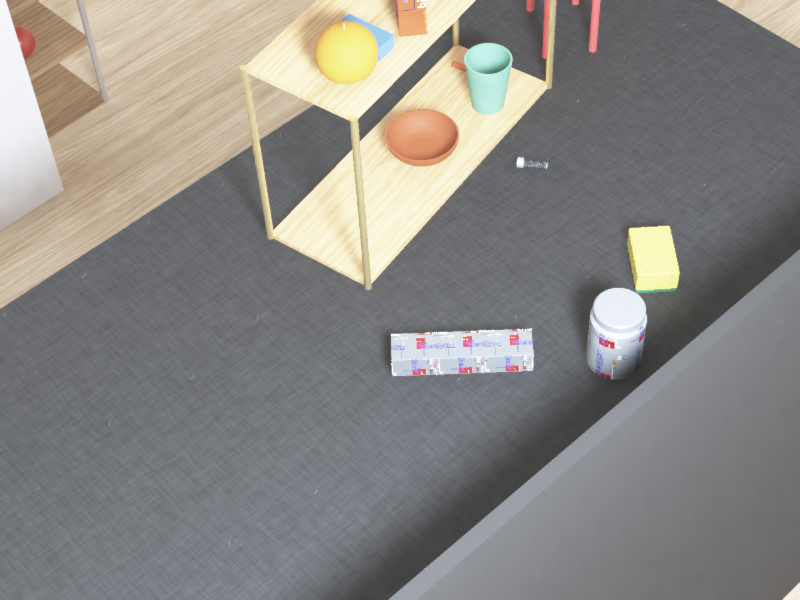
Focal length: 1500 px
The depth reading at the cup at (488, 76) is 222 centimeters.
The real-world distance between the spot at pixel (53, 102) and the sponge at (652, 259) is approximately 209 centimeters.
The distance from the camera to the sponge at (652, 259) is 205 centimeters.
